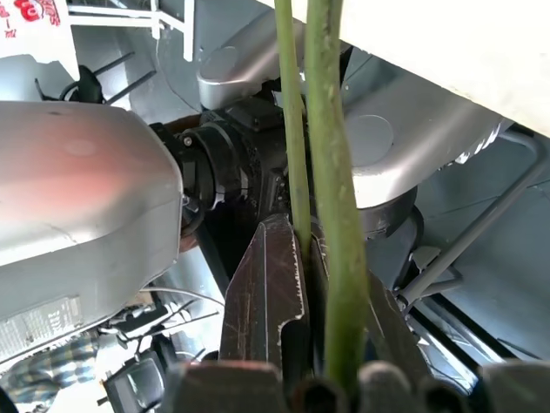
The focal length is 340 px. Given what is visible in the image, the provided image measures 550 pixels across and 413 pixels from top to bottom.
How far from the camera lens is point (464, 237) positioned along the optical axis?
566mm

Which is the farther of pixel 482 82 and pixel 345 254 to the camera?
pixel 482 82

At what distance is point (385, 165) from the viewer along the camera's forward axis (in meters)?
0.271

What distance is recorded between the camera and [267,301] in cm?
6.1

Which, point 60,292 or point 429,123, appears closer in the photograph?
point 60,292

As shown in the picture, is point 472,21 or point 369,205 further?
point 369,205

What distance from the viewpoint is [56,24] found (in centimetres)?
113.1

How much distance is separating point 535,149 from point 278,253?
77.0cm

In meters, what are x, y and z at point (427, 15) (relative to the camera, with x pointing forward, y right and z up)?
(0.130, 0.059, 0.073)

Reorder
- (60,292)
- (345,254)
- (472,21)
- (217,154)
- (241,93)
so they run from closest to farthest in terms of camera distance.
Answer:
(345,254), (472,21), (60,292), (217,154), (241,93)

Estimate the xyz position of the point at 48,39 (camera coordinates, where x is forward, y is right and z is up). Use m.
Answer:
(1.151, -0.785, 0.578)

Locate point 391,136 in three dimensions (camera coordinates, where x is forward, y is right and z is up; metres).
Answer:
(0.277, 0.094, 0.057)

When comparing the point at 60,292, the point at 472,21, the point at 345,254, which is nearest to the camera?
the point at 345,254

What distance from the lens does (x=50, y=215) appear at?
6.98 inches

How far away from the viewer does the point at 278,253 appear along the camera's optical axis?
0.228 ft

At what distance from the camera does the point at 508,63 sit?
0.115 m

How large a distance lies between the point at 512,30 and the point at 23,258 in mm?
228

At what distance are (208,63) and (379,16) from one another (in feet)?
1.080

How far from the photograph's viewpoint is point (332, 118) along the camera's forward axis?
5.9 centimetres

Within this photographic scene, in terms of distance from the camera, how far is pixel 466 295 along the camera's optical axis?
32.96 inches

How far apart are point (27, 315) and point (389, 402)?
0.200m

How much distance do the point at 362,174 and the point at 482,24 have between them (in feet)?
0.523

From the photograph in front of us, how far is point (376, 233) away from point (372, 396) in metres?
0.269
